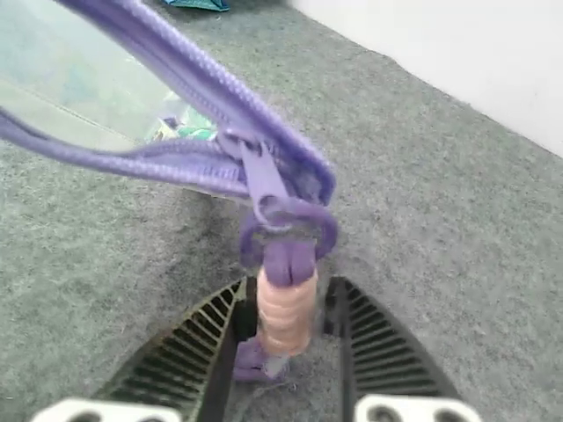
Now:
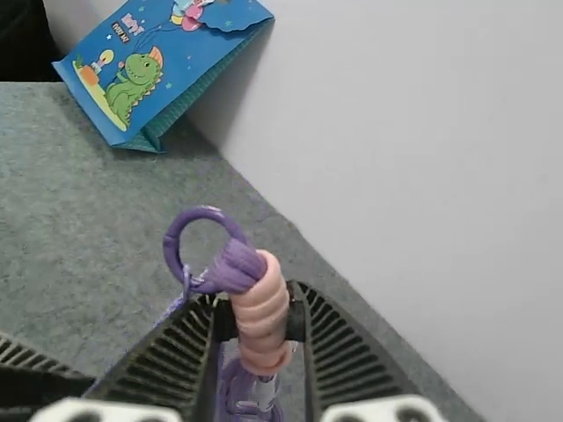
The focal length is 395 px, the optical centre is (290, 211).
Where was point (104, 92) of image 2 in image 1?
out of view
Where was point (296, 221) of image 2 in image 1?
[391, 53]
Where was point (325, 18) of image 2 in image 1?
out of view
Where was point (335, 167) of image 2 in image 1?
out of view
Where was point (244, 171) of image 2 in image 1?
[318, 15]
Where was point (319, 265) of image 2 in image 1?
[430, 93]
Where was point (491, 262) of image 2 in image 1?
out of view
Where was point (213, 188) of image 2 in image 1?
[288, 36]
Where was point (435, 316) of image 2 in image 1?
out of view
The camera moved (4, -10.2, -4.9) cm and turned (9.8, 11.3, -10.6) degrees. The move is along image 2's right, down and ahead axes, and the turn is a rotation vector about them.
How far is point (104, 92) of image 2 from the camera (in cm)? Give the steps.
Same point in image 1: out of view, so can't triangulate
Estimated depth ≈ 53.7 cm
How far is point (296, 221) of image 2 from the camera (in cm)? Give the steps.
Same point in image 1: (391, 53)
Lens distortion: small
Without the rotation = (391, 53) rotated by (-9.8, -11.3, 10.6) degrees = (327, 143)
Disparity in y = 143 − 221 = -78 px
Pixels from centre = 143 − 211 = -68 px
Depth = (focal length × move down − pixels from centre × move ahead) ÷ disparity = (395 × (-10.2) − (-68) × (-4.9)) ÷ (-78) = (-4029 − 333.2) ÷ (-78) = -4362.2 ÷ (-78) = 55.9 cm
